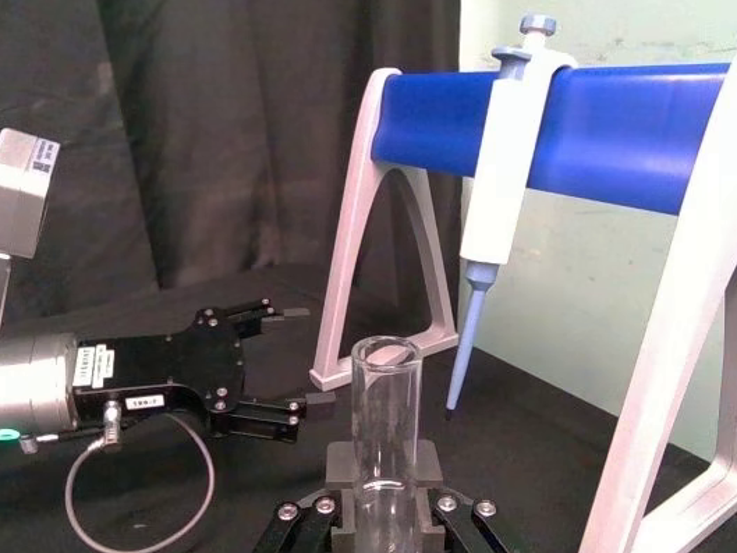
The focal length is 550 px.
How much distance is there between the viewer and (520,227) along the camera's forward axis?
2.809 ft

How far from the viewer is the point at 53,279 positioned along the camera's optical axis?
66.4cm

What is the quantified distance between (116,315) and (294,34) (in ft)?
1.435

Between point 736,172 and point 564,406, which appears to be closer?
point 736,172

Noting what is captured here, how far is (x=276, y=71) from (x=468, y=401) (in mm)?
508

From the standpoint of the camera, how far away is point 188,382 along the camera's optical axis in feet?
1.028

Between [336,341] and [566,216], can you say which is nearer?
[336,341]

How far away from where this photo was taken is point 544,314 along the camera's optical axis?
86.7 cm

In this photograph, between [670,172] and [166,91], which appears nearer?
[670,172]

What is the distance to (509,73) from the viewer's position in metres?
0.306

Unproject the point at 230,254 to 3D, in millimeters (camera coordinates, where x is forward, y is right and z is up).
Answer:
(791, -201, 32)

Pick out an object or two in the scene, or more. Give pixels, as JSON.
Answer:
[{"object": "tube", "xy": [385, 419]}]

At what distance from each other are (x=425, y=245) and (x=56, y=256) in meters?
0.456

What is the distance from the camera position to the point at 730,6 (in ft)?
1.899

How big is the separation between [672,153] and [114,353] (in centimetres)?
31.7

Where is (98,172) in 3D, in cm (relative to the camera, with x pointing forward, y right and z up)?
(65.1, -32.9, 12.7)

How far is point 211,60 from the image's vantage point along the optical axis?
2.274 feet

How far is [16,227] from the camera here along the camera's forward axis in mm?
222
